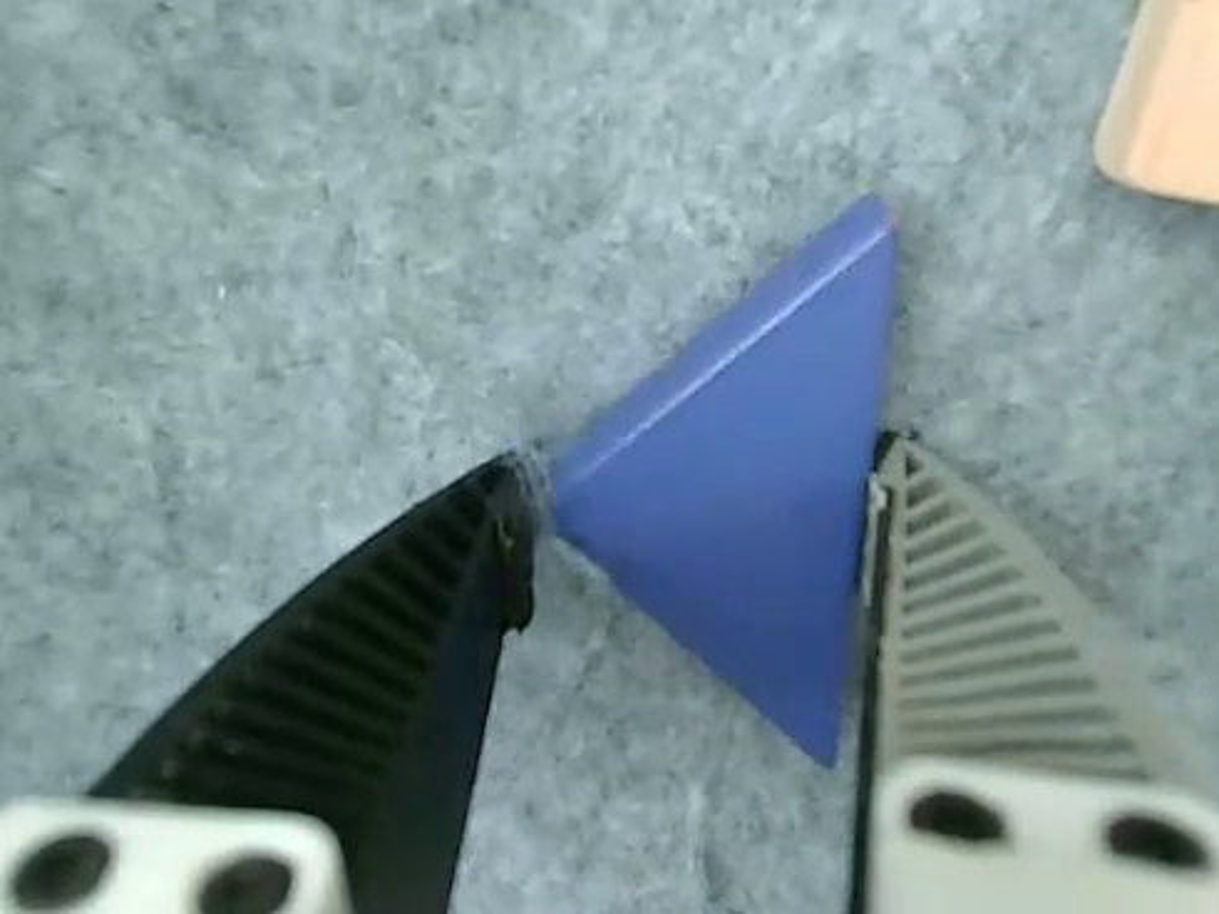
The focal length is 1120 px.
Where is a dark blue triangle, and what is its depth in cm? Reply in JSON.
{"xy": [713, 490], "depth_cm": 11.2}
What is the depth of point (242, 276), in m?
0.12
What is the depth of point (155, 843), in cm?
7.2
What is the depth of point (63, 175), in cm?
11.2
